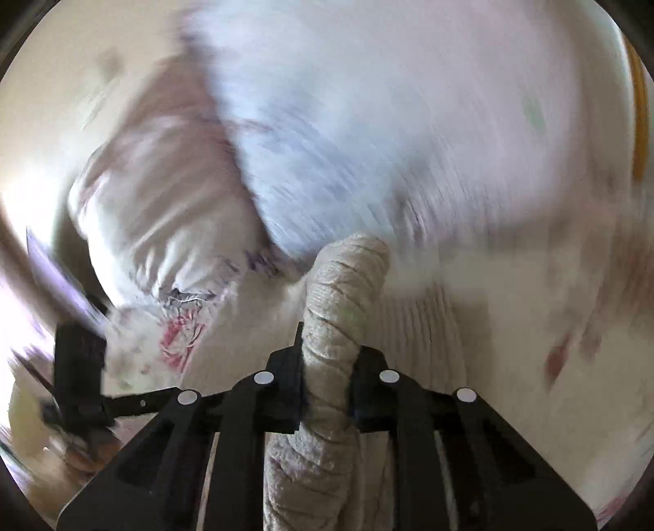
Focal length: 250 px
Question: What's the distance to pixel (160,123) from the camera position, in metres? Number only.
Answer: 0.22

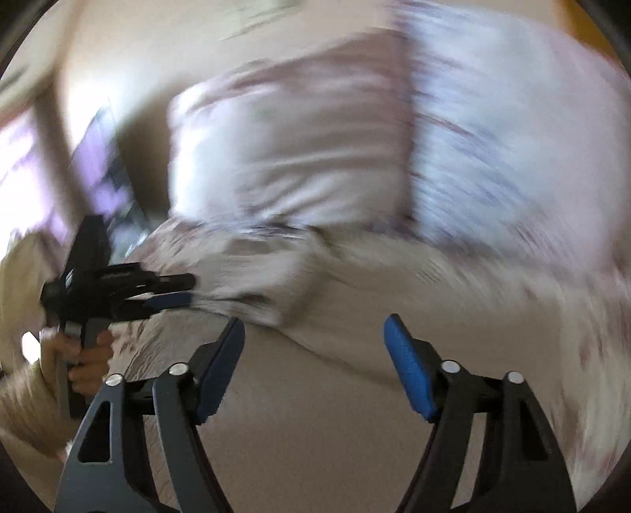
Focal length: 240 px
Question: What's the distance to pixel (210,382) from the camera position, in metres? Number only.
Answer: 0.07

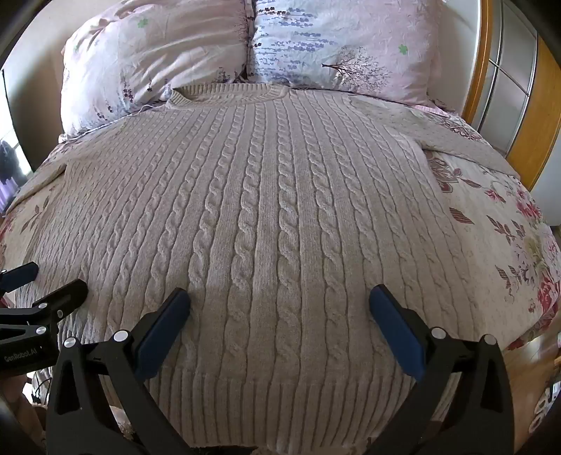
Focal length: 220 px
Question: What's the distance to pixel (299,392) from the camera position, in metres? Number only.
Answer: 0.07

